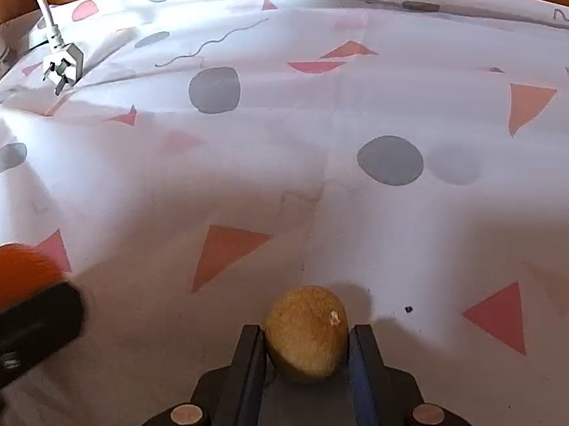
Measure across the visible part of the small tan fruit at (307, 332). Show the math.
Real size ≈ 2.8 cm
Opposite edges: (293, 289), (323, 379)
Apparent size = √((323 − 293)² + (379 − 289)²) = 95 px
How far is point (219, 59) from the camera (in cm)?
24.5
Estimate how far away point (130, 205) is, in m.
0.170
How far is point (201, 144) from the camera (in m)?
0.193
